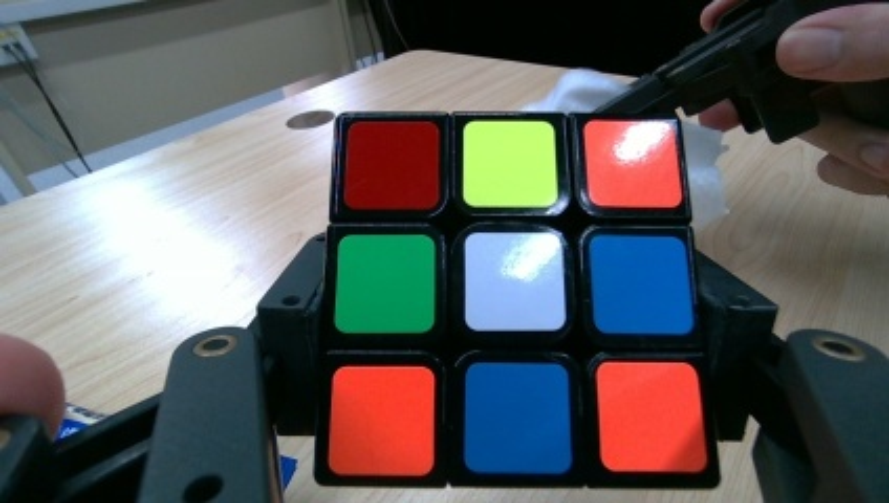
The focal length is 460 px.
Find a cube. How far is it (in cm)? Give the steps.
Location: (514, 300)
Opposite edges: (319, 299), (697, 299)
Apparent size = 697 − 319 = 378 px
Real size ≈ 6.3 cm
Depth = focal length × real size / apparent size = 460 × 6.3 / 378 = 7.7 cm
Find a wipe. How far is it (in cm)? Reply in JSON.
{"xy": [586, 89], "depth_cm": 22.0}
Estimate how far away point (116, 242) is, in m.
0.31
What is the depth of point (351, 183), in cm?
7.9
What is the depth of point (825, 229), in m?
0.25
